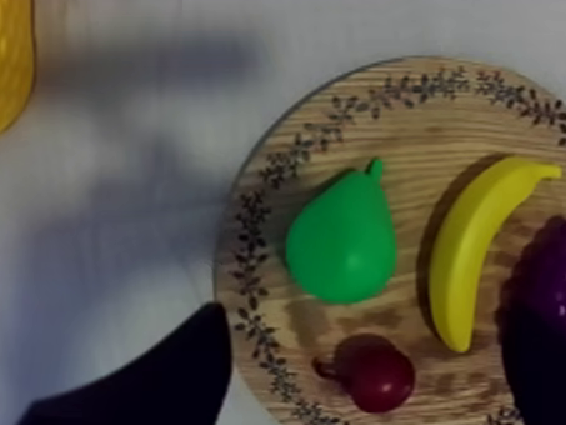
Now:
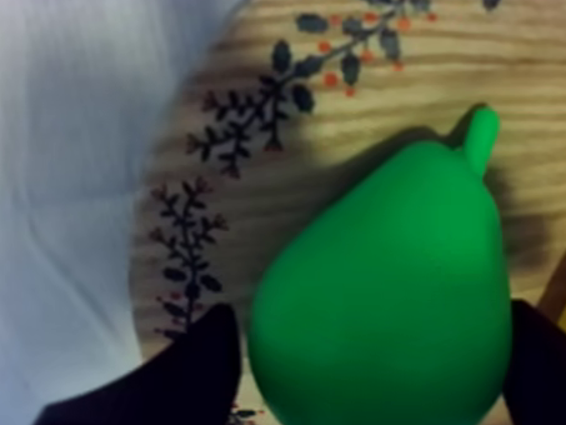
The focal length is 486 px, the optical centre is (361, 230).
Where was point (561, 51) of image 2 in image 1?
[407, 133]
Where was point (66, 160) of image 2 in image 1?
[193, 183]
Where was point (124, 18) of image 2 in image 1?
[230, 121]
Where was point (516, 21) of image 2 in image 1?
[386, 123]
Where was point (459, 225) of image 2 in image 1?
[366, 188]
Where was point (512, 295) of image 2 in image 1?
[403, 250]
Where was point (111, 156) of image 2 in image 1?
[217, 182]
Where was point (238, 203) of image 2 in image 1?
[277, 201]
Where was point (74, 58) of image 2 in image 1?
[205, 136]
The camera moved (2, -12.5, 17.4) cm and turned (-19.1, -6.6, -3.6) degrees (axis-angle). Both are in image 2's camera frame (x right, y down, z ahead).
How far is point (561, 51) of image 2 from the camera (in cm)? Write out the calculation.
In image 1: (407, 133)
Lens distortion: too large to triangulate
Depth by eye ≈ 12.7 cm
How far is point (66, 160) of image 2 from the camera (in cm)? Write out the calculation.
In image 1: (193, 183)
Lens distortion: too large to triangulate
Depth by eye ≈ 13.7 cm
